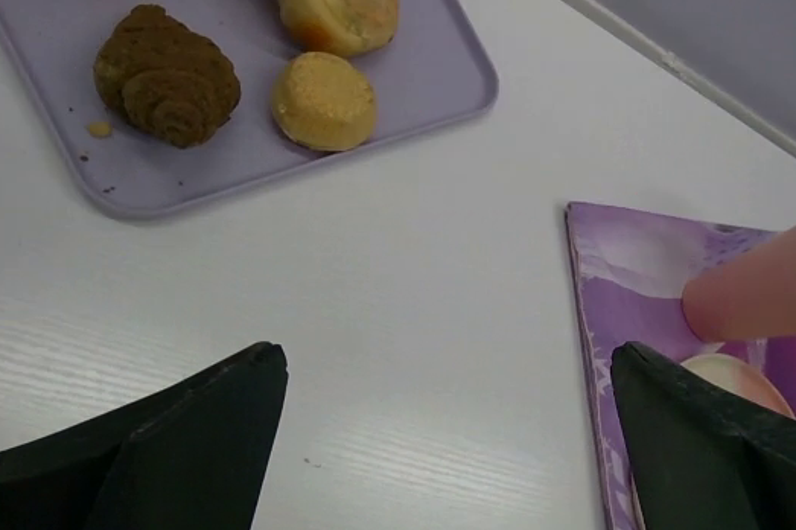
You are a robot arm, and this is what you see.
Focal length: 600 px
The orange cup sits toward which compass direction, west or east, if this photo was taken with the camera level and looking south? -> West.
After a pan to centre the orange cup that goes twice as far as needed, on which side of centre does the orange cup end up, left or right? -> Left.
